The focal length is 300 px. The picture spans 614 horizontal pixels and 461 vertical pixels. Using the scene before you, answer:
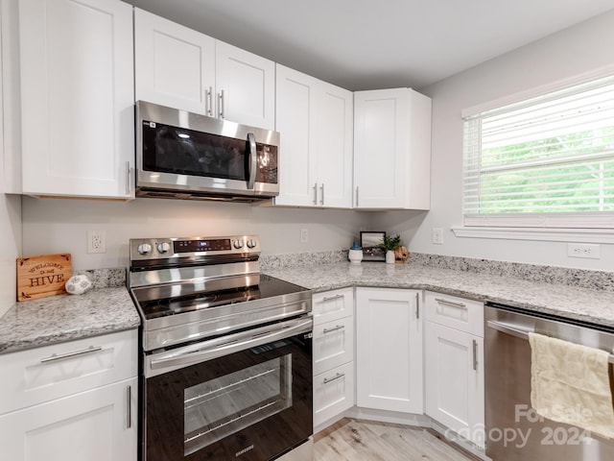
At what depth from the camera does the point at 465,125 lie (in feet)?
7.22

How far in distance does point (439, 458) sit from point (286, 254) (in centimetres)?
152

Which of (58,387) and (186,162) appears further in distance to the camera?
(186,162)

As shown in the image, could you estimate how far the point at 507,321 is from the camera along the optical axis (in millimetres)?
1418

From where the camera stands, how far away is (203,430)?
1260 mm

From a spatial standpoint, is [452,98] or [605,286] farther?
[452,98]

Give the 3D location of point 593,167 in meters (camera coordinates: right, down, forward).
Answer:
(1.57, -0.34, 1.65)

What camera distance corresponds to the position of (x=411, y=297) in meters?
1.80

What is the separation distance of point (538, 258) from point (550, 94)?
98 cm

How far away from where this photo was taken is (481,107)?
209 cm

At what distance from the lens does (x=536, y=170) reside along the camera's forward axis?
187cm

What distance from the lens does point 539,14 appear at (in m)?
1.61

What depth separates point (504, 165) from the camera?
2.01 m

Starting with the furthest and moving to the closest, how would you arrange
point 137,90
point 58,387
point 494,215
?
point 494,215 > point 137,90 > point 58,387

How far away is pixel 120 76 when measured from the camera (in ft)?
4.49

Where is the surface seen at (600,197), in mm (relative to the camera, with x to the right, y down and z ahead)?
(1563, -177, 1610)

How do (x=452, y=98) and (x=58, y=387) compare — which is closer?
(x=58, y=387)

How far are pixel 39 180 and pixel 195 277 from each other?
2.67ft

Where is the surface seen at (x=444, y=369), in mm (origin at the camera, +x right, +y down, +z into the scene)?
(778, 784, 1707)

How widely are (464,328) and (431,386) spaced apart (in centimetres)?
45

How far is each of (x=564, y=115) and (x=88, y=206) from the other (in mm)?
2695

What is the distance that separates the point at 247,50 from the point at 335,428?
2492 mm

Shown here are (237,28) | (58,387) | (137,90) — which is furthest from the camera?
(237,28)
